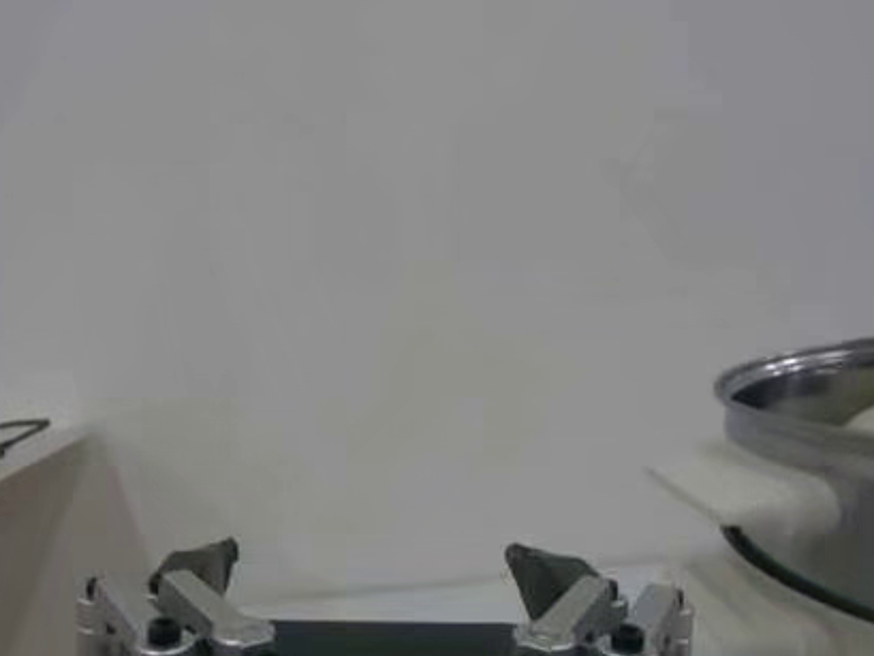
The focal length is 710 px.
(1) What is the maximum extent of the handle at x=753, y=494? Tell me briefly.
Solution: Maybe 80 mm.
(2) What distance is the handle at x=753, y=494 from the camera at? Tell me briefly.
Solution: Approximately 291 mm.
